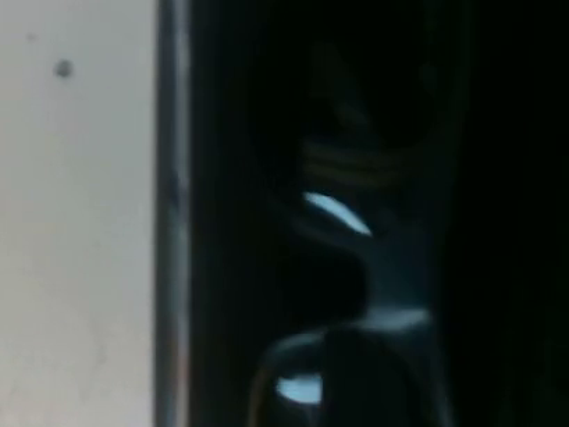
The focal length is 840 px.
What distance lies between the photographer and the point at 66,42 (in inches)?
6.64

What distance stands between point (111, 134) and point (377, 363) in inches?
3.66

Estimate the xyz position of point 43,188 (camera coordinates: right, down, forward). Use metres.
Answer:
(-0.050, -0.005, 0.174)

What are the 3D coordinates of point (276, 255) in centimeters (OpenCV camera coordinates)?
(-0.2, 0.8, 16.9)

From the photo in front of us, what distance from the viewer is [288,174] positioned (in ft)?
0.55

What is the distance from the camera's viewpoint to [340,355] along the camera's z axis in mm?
102

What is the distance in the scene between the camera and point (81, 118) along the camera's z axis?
0.17m

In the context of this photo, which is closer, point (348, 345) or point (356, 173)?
point (348, 345)

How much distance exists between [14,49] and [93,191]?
3.3cm

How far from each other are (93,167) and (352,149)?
5.4cm

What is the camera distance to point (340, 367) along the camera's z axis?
0.10 m

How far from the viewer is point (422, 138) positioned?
16.8 cm

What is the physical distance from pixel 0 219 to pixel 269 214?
0.06 metres

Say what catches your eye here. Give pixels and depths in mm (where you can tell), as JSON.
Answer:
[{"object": "case wall", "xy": [198, 238], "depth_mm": 169}, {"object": "glasses", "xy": [393, 292]}]

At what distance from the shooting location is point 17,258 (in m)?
0.18

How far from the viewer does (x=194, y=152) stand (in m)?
0.17

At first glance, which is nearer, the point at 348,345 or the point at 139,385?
the point at 348,345
